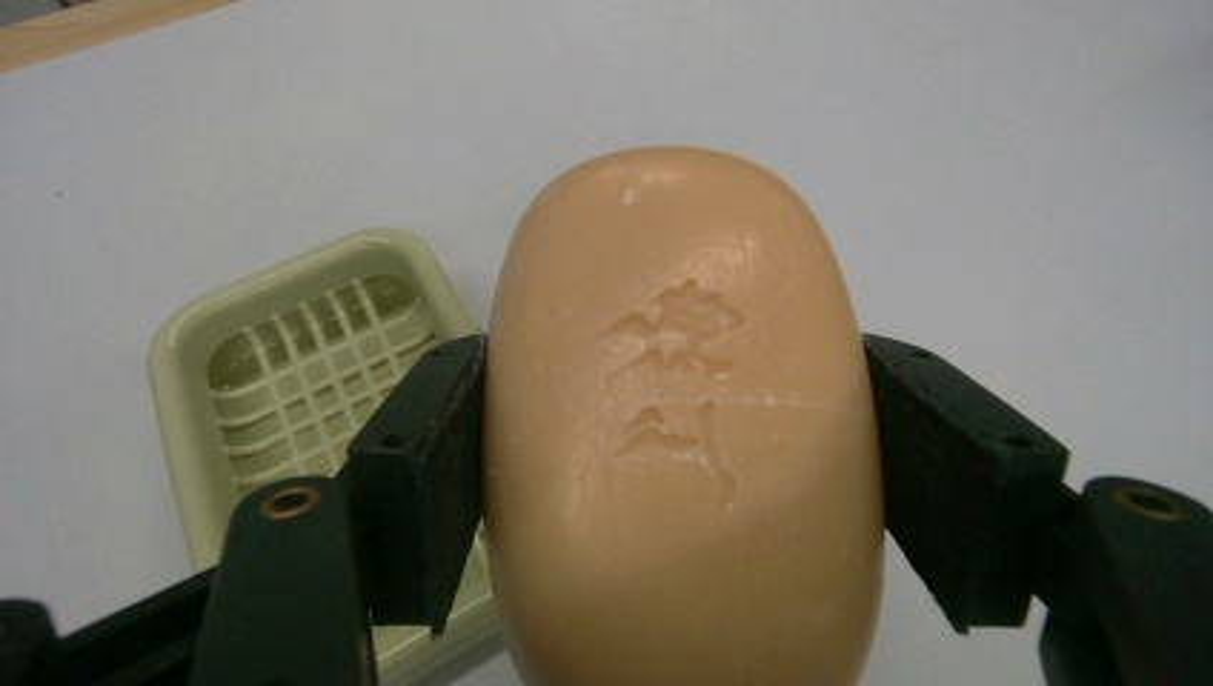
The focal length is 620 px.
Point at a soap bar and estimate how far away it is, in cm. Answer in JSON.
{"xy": [685, 518], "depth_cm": 7.3}
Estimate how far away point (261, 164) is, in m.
0.25
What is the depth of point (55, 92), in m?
0.27
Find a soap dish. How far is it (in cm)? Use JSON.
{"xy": [284, 353], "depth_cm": 19.2}
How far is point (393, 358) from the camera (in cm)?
19.0
